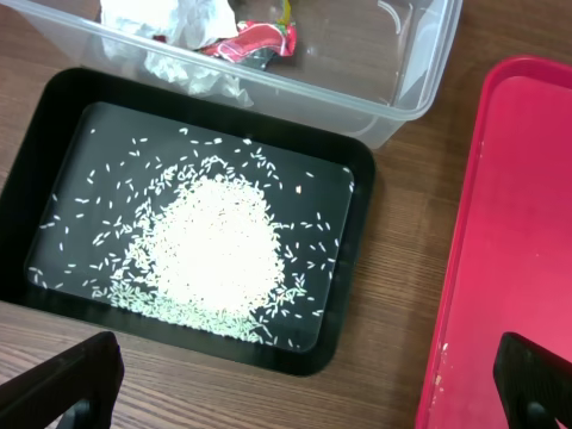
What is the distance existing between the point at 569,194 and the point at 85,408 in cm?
40.5

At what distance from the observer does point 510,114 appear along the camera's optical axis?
1.171 feet

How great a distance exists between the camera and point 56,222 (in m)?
0.34

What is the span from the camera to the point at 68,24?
0.27 metres

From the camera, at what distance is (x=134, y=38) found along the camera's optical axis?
0.885 ft

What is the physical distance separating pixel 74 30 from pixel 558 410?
0.33 m

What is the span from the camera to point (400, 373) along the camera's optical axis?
315 millimetres

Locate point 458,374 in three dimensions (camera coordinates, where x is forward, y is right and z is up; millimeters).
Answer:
(313, 145, -135)

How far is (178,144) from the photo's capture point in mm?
348

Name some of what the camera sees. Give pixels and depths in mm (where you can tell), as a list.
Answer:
- clear bin [408,97]
- red wrapper [252,44]: 347 mm
- black bin [12,227]: 321 mm

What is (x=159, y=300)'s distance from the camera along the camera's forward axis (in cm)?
32.5

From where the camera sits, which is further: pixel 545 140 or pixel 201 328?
pixel 545 140

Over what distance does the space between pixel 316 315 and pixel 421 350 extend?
0.09 meters

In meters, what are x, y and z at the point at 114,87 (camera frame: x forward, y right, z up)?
(0.336, -0.144, 0.107)

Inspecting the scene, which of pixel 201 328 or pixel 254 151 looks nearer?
pixel 201 328

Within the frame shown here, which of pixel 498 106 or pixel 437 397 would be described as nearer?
pixel 437 397

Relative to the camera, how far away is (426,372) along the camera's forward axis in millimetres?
311

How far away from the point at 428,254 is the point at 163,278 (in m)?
0.23
